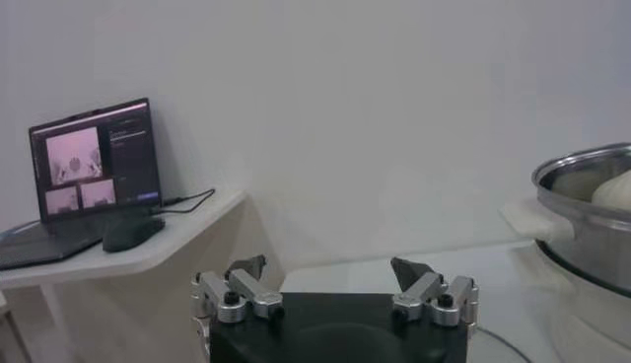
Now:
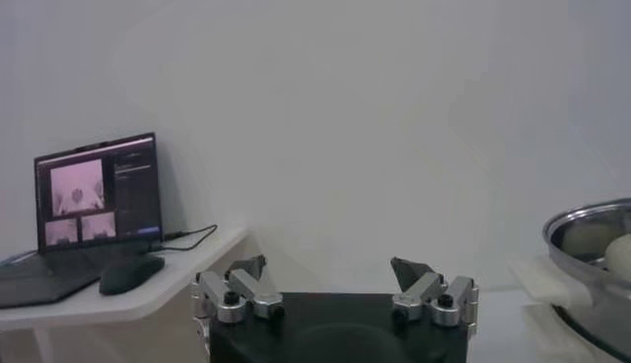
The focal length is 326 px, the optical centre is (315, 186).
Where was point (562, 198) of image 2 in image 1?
[555, 153]
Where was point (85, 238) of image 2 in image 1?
[85, 205]
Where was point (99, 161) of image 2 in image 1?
[93, 129]
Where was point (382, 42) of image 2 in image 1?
out of view
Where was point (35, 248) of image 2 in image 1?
[36, 218]
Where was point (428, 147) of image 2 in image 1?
[423, 105]
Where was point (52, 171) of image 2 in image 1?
[48, 140]
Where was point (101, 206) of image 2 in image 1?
[99, 174]
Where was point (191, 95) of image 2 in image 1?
[183, 58]
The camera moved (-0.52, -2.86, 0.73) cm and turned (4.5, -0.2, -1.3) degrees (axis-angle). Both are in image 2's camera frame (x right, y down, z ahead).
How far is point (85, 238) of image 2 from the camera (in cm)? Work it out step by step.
In image 1: (85, 205)
Lens distortion: small
Without the rotation = (85, 205) rotated by (-4.5, 0.2, 1.3) degrees = (84, 226)
Disparity in y = 226 - 238 = -12 px
Pixels from centre = 226 - 186 = 40 px
Depth = (focal length * move down - pixels from centre * move ahead) / disparity = (326 * (-2.86) - 40 * 0.73) / (-12) = (-932.36 - 29.2) / (-12) = -961.56 / (-12) = 80.1 cm
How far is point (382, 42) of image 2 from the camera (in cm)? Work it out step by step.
In image 1: out of view, so can't triangulate
Depth by eye ~ 65.9 cm
